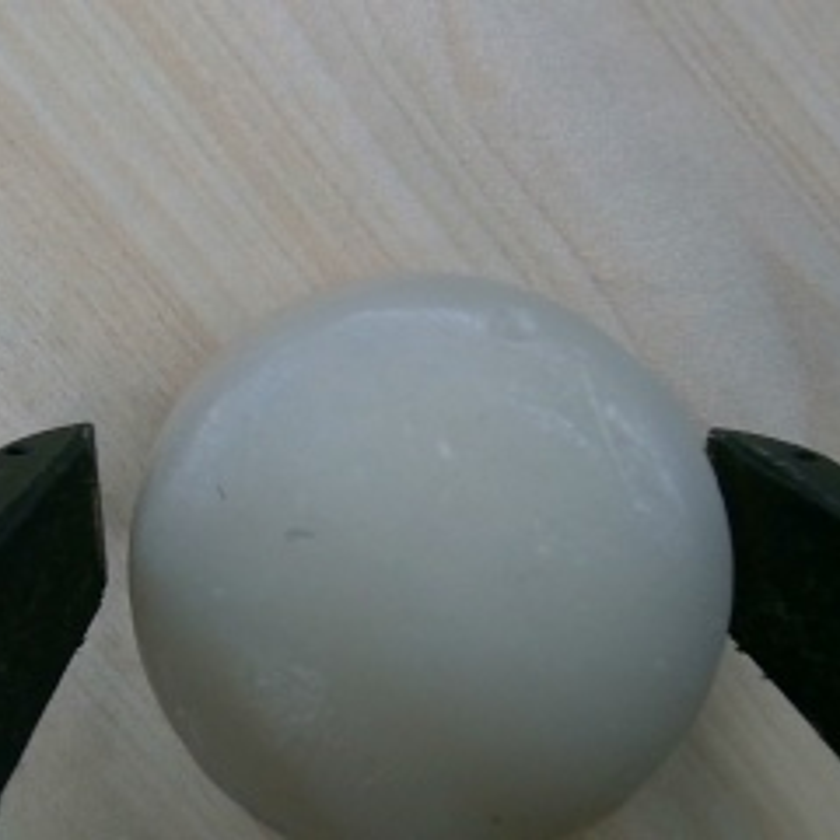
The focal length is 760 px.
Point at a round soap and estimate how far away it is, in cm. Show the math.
Pixel: (428, 568)
Edges: (131, 558), (729, 558)
Span in the image = 729 - 131 = 598 px
Physical span ~ 6.3 cm
Depth = focal length * physical span / span in the image = 760 * 6.3 / 598 = 8.0 cm
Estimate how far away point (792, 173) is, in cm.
10.9
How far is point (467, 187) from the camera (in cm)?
11.0
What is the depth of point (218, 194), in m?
0.111
